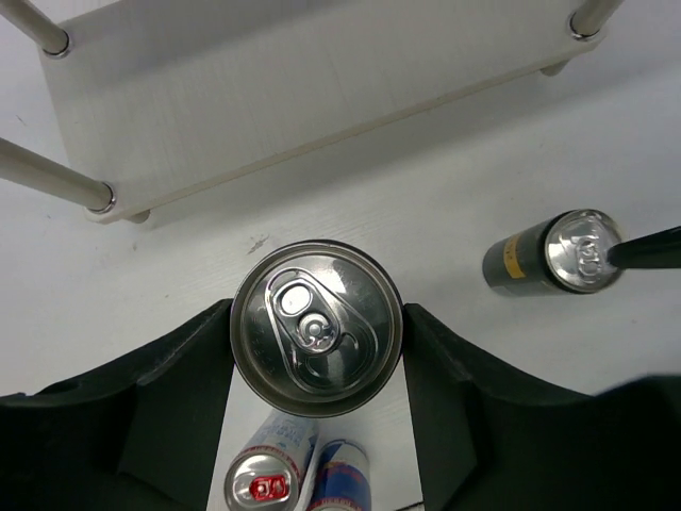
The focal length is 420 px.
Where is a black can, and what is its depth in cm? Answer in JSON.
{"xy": [557, 256], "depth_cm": 27.2}
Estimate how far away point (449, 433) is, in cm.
8.6
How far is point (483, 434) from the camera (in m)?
0.07
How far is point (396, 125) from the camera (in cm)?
43.3
